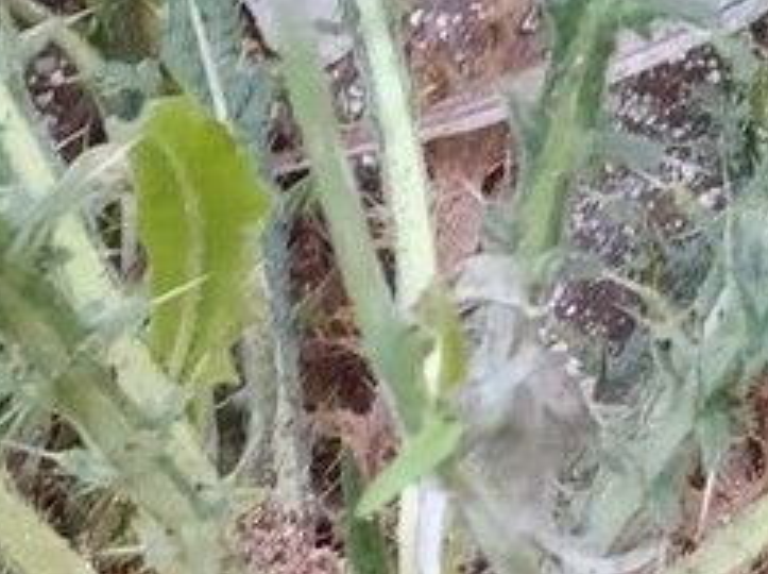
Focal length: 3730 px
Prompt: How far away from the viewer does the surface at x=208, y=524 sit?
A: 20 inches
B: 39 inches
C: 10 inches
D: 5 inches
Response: A

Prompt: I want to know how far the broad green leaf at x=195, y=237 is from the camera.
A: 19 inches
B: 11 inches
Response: A

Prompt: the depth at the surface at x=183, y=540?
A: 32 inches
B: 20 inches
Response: B

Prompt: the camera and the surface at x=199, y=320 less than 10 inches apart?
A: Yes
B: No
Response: B

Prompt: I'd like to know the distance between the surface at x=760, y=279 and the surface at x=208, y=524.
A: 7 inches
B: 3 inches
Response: B

